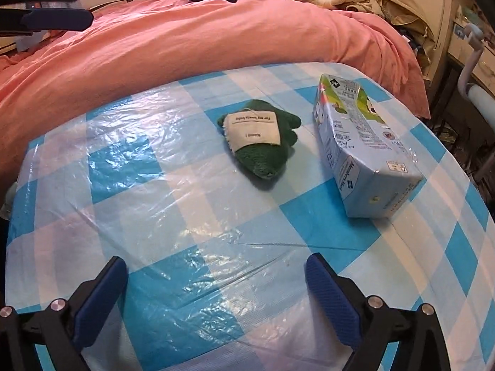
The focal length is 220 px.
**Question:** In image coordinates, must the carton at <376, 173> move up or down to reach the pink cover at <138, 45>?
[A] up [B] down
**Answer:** A

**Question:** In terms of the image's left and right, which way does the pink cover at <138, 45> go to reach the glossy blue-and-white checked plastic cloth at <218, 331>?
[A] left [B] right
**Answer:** B

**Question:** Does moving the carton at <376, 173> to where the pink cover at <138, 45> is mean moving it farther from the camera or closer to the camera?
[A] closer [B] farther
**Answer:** B

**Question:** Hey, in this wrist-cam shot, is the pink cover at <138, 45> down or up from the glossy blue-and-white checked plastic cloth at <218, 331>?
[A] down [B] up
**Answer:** B

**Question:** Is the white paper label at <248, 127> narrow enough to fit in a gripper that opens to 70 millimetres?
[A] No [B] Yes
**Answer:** B

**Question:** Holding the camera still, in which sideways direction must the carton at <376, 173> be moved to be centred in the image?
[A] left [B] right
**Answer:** A

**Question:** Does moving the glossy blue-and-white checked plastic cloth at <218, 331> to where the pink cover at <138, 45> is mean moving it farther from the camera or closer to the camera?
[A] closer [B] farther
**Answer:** B

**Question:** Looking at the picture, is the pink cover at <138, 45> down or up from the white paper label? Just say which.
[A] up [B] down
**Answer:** A

